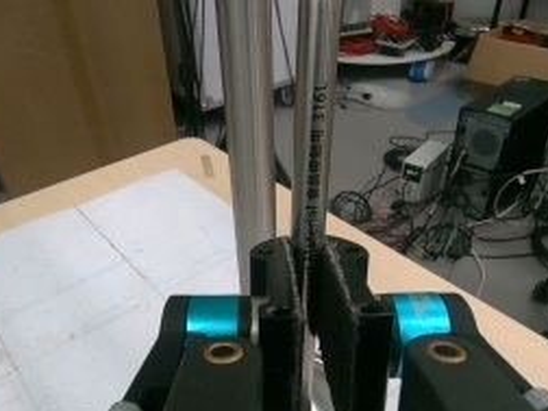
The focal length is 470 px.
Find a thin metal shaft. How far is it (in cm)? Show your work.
Location: (251, 144)
Edge pixels: (228, 146), (272, 145)
Apparent size = sqrt((272 - 228)^2 + (146 - 145)^2) = 44 px
Real size: about 1.7 cm
Depth = focal length * real size / apparent size = 470 * 1.7 / 44 = 18.2 cm
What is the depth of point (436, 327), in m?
0.082
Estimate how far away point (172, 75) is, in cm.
209.2
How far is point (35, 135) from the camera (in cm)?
170.4
